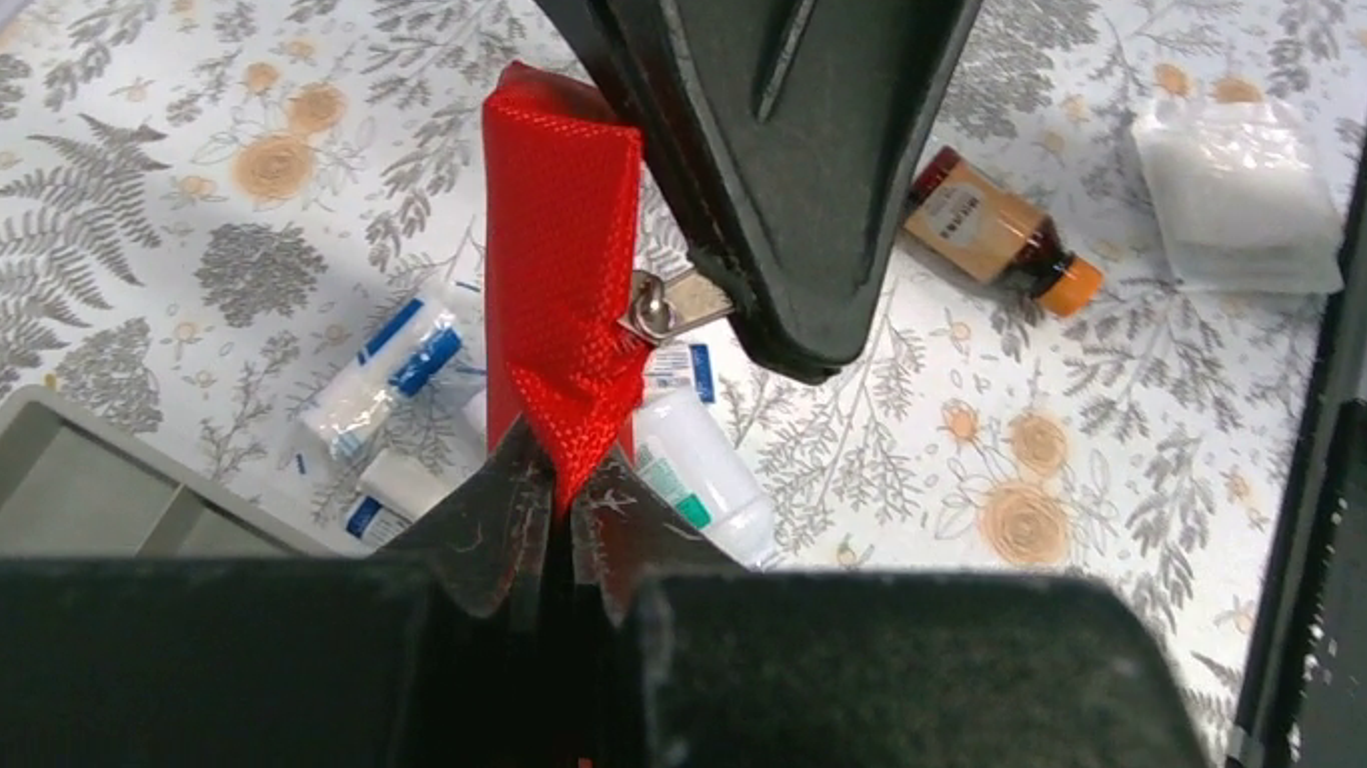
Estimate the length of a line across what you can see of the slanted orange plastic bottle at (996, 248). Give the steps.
Real span ≈ 4.4 cm
Edges: (975, 279), (1029, 202)
Apparent span = √((1029 - 975)² + (279 - 202)²) = 94 px
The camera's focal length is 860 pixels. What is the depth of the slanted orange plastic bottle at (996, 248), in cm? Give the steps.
Depth = focal length · real span / apparent span = 860 · 4.4 / 94 = 40.3 cm
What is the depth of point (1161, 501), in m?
0.408
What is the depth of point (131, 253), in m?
0.431
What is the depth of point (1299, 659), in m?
0.385
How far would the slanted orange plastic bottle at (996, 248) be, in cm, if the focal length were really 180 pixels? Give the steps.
Depth = focal length · real span / apparent span = 180 · 4.4 / 94 = 8.4 cm
